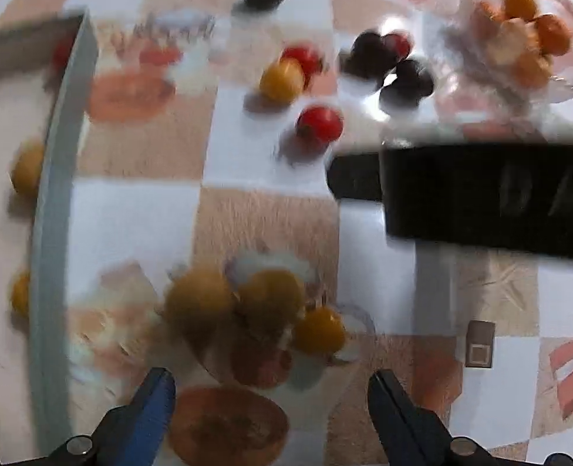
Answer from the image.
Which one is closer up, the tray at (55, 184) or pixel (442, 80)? The tray at (55, 184).
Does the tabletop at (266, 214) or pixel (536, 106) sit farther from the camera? Pixel (536, 106).
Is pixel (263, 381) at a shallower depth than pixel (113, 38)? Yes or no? Yes.
